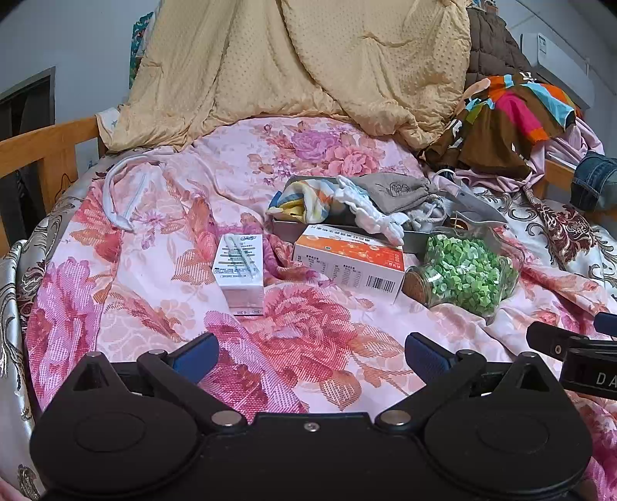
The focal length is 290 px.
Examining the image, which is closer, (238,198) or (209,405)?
(209,405)

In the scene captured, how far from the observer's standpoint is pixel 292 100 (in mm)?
698

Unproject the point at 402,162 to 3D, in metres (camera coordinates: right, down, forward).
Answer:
(0.236, -0.272, 0.699)

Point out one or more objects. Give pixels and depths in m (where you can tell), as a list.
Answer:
- grey drawstring pouch (393, 190): 0.386 m
- wooden bed rail (42, 146)
- striped cloth (300, 200): 0.383 m
- grey tray (416, 239): 0.369 m
- beige quilt (293, 65): 0.757 m
- white strap (110, 198): 0.253 m

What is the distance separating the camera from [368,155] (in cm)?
69.6

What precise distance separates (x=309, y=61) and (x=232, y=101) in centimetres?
30.0

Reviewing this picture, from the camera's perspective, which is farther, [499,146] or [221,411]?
[499,146]

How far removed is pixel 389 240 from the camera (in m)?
0.34

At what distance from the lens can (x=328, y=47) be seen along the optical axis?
787mm

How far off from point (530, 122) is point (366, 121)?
44.2 centimetres

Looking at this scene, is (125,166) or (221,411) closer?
(221,411)

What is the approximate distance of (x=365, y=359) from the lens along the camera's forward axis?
0.21m

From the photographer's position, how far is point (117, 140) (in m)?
0.50

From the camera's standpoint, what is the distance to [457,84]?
2.165 ft

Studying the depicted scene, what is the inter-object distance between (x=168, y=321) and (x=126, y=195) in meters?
0.18

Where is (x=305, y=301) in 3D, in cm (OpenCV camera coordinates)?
(-0.6, 3.4, 26.9)

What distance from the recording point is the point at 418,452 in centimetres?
4.7

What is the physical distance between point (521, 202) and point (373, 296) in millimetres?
480
